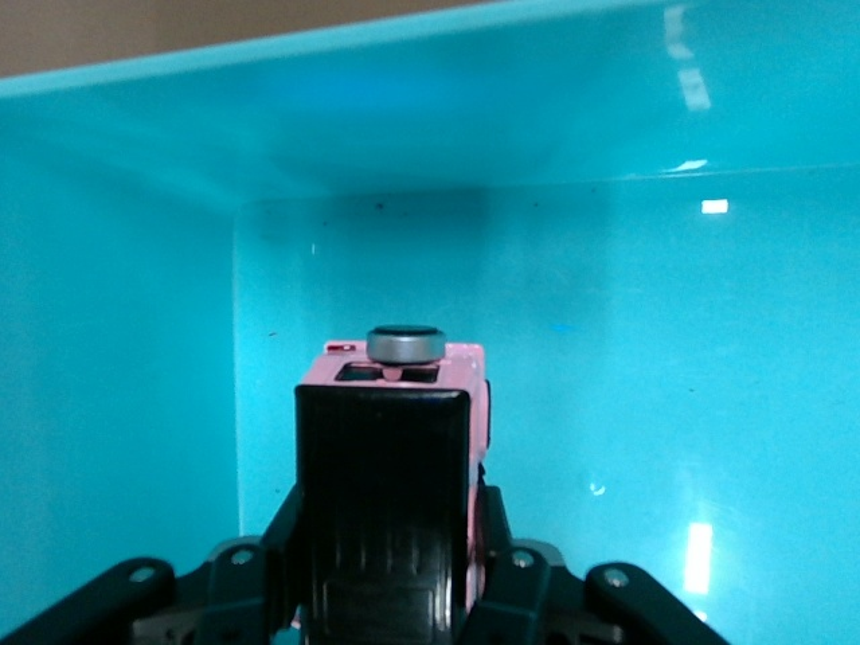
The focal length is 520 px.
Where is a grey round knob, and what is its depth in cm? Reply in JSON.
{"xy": [393, 343], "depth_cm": 13.8}
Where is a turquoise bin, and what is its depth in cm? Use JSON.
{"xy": [605, 188], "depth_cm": 18.4}
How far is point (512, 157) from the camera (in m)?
0.168
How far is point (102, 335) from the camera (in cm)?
16.5
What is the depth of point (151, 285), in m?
0.183
